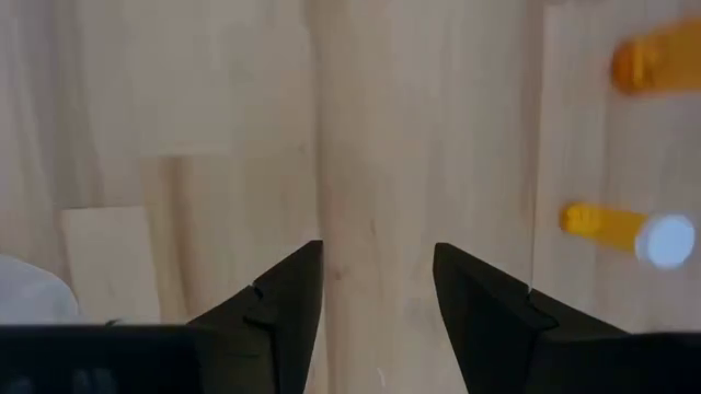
Robot, how far are your fingertips from the white cap?
0.164 m
